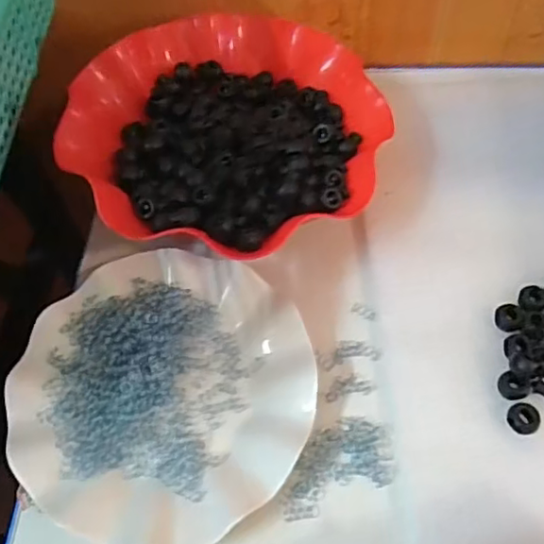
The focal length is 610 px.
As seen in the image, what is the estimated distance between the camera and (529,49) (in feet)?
1.698

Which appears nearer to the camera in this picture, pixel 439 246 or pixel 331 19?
pixel 439 246

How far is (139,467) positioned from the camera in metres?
0.361

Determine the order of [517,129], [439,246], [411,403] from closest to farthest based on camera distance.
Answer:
1. [411,403]
2. [439,246]
3. [517,129]

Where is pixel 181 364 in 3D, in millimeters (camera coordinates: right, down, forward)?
(-58, 59, 390)

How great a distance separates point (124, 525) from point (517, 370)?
23.9 cm

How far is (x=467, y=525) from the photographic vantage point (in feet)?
1.100

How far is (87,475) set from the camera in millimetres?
353

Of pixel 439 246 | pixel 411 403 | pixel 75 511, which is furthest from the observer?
pixel 439 246

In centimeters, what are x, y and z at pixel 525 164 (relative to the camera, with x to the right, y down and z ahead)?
(19.1, -8.1, 46.2)

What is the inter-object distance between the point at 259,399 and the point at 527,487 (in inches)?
6.27

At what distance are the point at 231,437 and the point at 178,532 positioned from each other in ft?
0.203

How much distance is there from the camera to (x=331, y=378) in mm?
391

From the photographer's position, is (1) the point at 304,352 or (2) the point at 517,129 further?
(2) the point at 517,129

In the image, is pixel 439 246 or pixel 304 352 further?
pixel 439 246

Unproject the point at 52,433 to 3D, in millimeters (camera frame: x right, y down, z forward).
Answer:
(-132, 97, 366)

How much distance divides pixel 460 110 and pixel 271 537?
0.353m

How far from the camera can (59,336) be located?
0.394 m

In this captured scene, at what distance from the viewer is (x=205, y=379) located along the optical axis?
39.0 cm

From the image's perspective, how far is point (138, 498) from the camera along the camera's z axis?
347 millimetres

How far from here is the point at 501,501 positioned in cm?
34.0

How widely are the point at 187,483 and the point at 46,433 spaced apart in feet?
0.298

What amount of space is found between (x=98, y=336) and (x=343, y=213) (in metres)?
0.176
